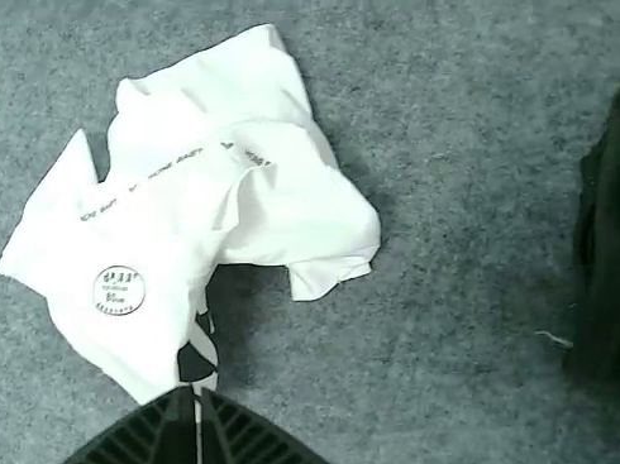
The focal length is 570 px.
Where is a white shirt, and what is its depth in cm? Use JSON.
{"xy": [192, 215], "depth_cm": 24.6}
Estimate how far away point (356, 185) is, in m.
0.299
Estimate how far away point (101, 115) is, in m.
0.340
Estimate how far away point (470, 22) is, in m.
0.295
